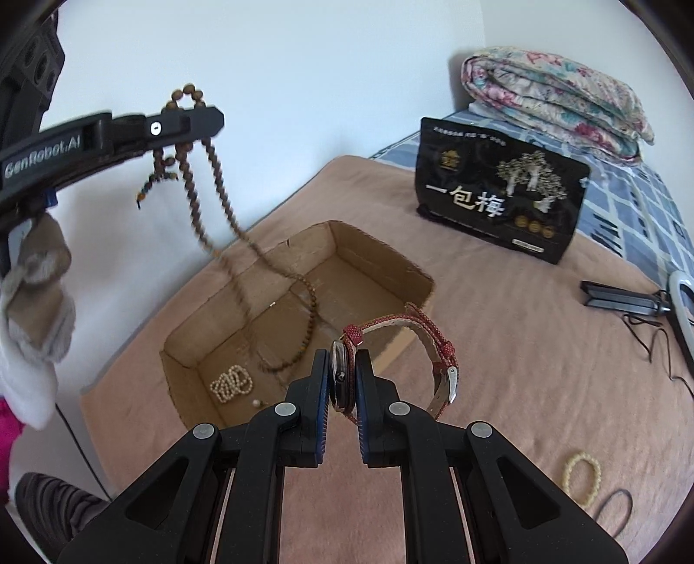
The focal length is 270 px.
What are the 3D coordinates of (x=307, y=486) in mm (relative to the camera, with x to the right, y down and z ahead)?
(-31, 179, 193)

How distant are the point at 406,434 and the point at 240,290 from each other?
268mm

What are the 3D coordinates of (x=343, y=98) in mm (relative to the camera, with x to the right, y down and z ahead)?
(4, -402, 462)

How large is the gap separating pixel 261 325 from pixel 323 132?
1.318 feet

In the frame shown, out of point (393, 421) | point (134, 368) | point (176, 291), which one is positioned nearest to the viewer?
point (393, 421)

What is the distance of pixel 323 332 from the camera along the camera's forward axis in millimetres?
288

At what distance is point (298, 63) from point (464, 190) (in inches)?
14.58

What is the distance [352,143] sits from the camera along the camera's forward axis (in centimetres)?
54.4

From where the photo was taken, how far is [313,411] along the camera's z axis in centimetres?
7.5

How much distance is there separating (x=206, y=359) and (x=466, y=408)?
29.2cm

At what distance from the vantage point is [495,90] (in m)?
0.597

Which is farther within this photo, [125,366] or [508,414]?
[125,366]

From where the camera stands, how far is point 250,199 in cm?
43.9

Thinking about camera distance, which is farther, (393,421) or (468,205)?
(468,205)

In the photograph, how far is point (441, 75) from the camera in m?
0.637

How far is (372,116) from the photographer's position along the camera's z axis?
0.542 m

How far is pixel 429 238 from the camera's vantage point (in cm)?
35.5
